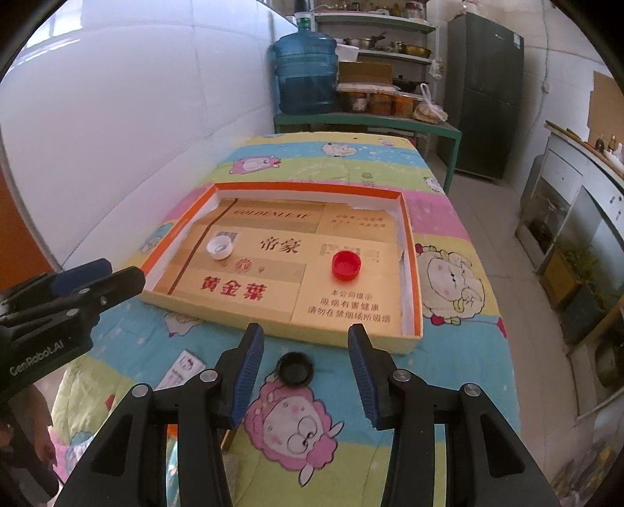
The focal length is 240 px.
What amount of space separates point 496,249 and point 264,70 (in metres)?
1.41

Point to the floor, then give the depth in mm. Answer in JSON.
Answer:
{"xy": [503, 218], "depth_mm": 1216}

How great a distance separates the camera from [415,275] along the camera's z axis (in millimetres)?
213

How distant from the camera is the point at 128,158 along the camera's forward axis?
27.4cm

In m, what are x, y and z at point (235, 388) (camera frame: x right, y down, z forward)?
(-0.025, 0.042, 0.073)

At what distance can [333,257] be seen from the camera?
0.25 meters

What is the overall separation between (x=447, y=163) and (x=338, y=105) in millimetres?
1441

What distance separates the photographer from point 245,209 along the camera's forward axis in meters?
0.35

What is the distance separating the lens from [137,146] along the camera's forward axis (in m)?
0.28

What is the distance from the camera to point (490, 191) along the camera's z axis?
1.47 meters

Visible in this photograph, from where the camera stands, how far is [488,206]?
1317 mm

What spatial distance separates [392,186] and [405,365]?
32.3 centimetres

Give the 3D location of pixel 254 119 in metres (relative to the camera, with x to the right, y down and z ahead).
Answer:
(-0.182, -0.509, 0.701)

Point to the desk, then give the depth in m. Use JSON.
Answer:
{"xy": [448, 210], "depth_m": 0.343}

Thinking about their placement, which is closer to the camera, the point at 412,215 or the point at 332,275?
the point at 332,275

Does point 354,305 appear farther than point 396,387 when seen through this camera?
Yes

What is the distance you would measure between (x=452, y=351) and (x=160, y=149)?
522 millimetres

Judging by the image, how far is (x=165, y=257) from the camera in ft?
0.90

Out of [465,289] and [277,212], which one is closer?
[465,289]
